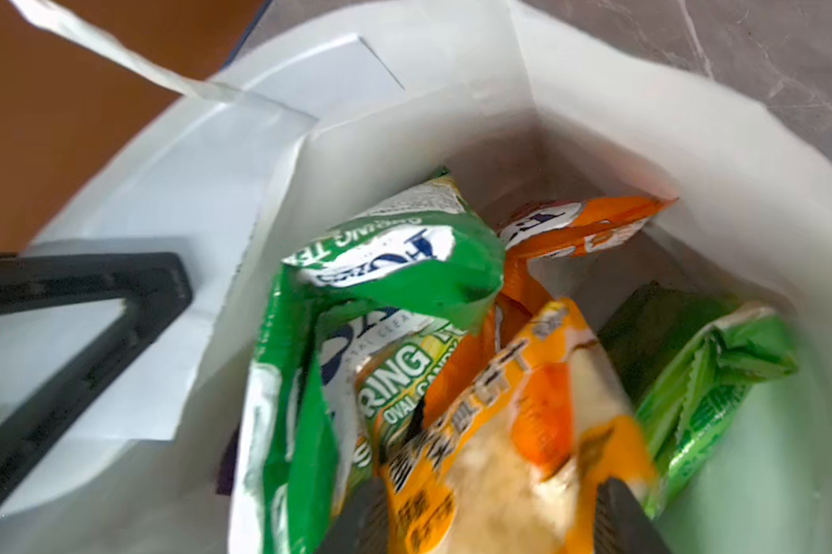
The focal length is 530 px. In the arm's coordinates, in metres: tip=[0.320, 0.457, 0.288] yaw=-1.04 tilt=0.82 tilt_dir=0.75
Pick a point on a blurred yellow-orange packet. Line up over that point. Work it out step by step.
Blurred yellow-orange packet: at (511, 522)
Spot straight below the gripper: (529, 481)
Error right in the picture ~ -0.004 m
Error up in the picture ~ -0.008 m
Picture right, in the arm's axes = (cos(yaw), sin(yaw)) = (cos(-1.04), sin(-1.04)) = (0.506, -0.862)
Picture up, in the arm's axes = (-sin(yaw), cos(yaw)) = (0.862, 0.506)
Move = error right * picture right + error up * picture up = -0.004 * (0.506, -0.862) + (-0.008) * (0.862, 0.506) = (-0.009, -0.001) m
Goal = tip + move = (0.320, 0.457) + (-0.009, -0.001) = (0.311, 0.456) m
Distance to move = sqrt((-0.009)**2 + (-0.001)**2) = 0.009 m
Lined up before moving (within 0.02 m)? 0.009 < 0.02, so yes
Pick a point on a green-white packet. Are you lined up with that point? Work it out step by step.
Green-white packet: at (315, 402)
Spot straight below the gripper: (529, 481)
Error right in the picture ~ -0.051 m
Error up in the picture ~ 0.017 m
Picture right, in the arm's axes = (cos(yaw), sin(yaw)) = (cos(-1.04), sin(-1.04)) = (0.506, -0.862)
Picture up, in the arm's axes = (-sin(yaw), cos(yaw)) = (0.862, 0.506)
Move = error right * picture right + error up * picture up = -0.051 * (0.506, -0.862) + 0.017 * (0.862, 0.506) = (-0.011, 0.053) m
Goal = tip + move = (0.320, 0.457) + (-0.011, 0.053) = (0.309, 0.510) m
Distance to move = sqrt((-0.011)**2 + 0.053**2) = 0.054 m
Lined up (within 0.02 m)? 0.054 >= 0.02, so no
